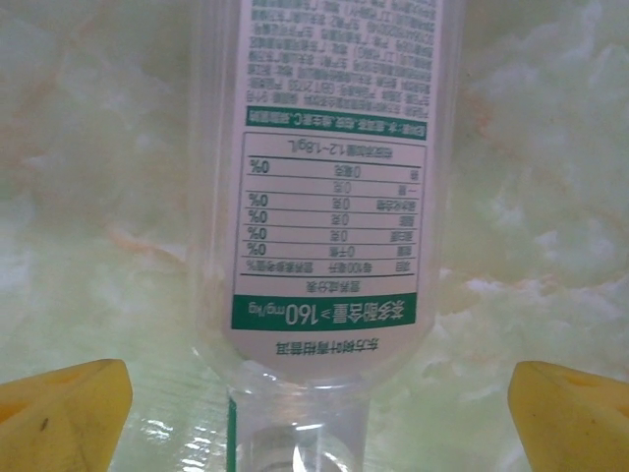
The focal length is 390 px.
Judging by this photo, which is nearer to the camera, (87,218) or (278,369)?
(278,369)

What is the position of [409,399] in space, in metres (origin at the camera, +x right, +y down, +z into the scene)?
(0.038, 0.067, 0.156)

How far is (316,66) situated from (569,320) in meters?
0.161

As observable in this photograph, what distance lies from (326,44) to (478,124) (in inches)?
3.84

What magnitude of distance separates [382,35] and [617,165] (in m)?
0.145

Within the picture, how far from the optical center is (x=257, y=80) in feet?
0.231

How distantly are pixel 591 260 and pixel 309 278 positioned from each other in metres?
0.149

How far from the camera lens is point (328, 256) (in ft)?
0.250

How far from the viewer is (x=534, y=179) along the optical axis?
0.154m

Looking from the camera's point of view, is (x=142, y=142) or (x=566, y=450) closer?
(x=566, y=450)

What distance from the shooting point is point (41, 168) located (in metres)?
0.120

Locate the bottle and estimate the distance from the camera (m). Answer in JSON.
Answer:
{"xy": [330, 197], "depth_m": 0.075}

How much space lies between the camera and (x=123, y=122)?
123 mm

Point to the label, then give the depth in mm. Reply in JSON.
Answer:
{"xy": [334, 147], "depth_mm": 73}

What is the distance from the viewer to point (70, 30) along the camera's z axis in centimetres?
11.7

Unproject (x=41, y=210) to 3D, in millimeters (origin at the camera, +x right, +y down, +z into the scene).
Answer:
(-87, -8, 122)

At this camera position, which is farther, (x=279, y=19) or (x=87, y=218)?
(x=87, y=218)

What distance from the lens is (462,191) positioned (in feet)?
0.488

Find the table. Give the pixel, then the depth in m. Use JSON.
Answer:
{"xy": [550, 147], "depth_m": 0.154}

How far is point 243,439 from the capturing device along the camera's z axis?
0.339ft
